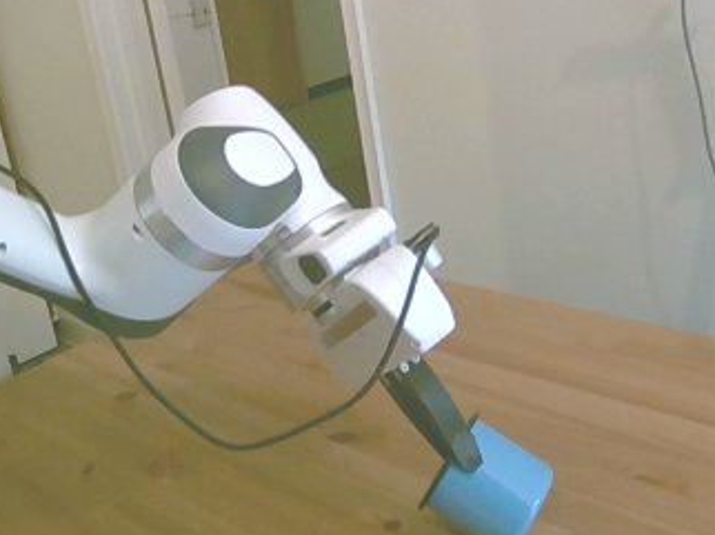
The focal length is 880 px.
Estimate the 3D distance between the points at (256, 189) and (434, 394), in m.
0.215
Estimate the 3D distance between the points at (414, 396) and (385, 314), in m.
0.094
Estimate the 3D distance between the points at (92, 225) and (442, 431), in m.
0.300
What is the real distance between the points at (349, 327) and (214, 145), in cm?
19.2
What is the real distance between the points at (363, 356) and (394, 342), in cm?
7.1
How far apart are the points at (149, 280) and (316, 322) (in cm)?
17.4
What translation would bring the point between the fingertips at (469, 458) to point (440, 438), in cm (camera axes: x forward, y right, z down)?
-0.5, -2.2, -1.7
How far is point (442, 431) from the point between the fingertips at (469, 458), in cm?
3.5
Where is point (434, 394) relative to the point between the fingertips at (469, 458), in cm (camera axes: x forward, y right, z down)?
-0.9, -2.8, -5.2
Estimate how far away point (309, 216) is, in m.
0.665
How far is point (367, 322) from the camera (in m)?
0.650
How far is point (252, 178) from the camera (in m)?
0.595
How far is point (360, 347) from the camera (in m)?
0.686
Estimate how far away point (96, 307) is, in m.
0.615
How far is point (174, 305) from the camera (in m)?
0.626
